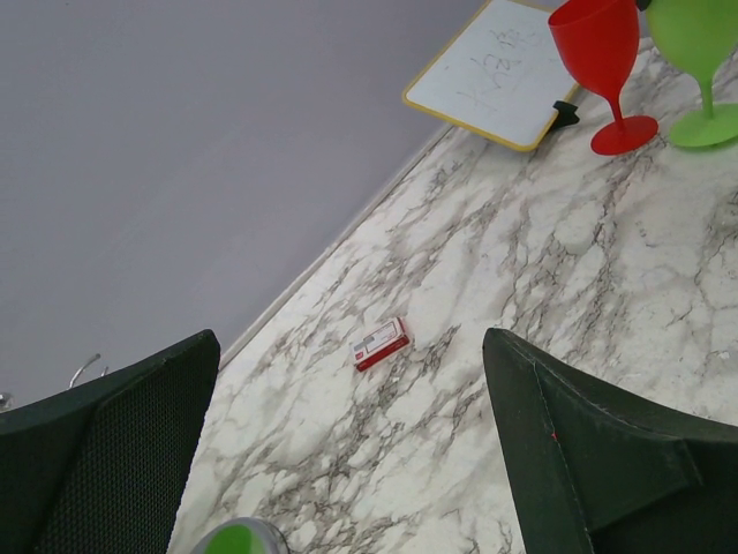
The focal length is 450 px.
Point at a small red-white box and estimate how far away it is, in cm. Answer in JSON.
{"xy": [390, 335], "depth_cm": 52.1}
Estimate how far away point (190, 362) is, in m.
0.125
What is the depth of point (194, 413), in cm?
12.6
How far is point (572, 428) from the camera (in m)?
0.087
